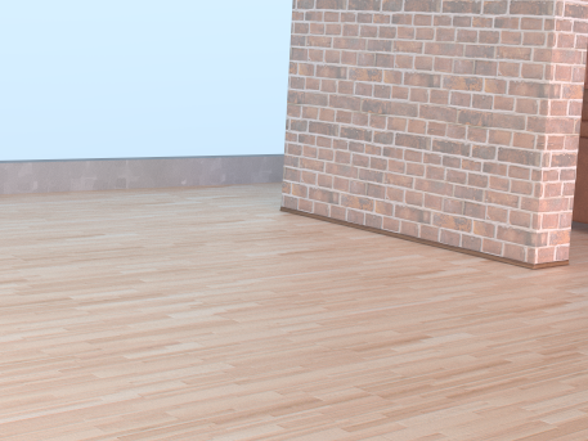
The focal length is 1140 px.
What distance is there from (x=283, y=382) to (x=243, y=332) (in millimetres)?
430

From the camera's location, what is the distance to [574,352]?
290 cm

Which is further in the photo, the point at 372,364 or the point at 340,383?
the point at 372,364

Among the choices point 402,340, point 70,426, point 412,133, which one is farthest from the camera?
point 412,133

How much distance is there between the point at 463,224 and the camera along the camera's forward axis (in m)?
4.25

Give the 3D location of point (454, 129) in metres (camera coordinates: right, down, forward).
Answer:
(0.60, -0.34, 4.25)

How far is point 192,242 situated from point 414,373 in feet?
5.52

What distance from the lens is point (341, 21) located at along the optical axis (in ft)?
15.4

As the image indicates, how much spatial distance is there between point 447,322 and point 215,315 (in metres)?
0.64

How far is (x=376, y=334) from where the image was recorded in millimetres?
2979

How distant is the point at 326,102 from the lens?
15.7 ft

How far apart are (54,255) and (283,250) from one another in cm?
82

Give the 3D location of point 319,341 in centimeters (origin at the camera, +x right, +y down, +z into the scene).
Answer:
(7, 30, 288)

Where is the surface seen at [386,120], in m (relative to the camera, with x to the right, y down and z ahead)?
(0.37, -0.40, 4.53)

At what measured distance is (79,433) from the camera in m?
2.14

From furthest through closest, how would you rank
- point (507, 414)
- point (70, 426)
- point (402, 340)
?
point (402, 340)
point (507, 414)
point (70, 426)

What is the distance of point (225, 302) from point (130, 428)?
3.57 ft

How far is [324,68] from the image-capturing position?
479 centimetres

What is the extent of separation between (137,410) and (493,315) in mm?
1328

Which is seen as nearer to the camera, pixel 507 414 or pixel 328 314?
pixel 507 414

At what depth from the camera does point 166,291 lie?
3.36m

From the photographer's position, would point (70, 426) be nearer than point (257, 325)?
Yes

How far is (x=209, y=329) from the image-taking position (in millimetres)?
2942
